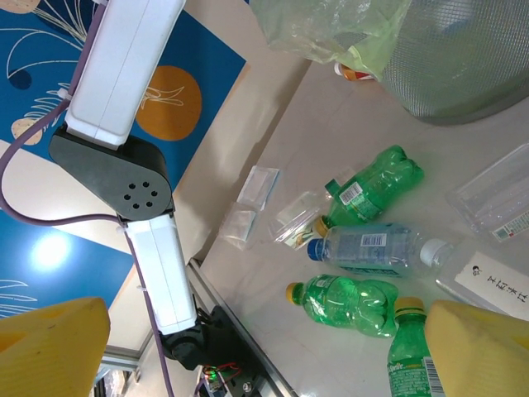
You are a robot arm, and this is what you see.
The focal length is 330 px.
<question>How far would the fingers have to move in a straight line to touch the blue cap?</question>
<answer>14.7 inches</answer>
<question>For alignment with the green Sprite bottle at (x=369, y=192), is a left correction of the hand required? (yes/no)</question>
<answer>no</answer>
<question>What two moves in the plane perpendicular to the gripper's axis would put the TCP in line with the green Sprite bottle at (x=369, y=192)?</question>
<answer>right 5.3 inches, then down 4.3 inches</answer>
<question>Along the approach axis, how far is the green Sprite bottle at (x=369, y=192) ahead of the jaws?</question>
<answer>12.2 inches</answer>
